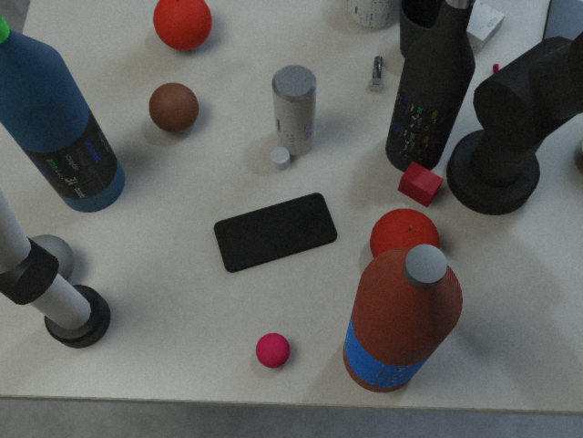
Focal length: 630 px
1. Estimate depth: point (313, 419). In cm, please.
143.2 cm.
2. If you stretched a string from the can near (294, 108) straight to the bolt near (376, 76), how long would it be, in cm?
19.5 cm.
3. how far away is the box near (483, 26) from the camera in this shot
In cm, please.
90.3 cm.
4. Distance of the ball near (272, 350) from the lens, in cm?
70.9 cm.
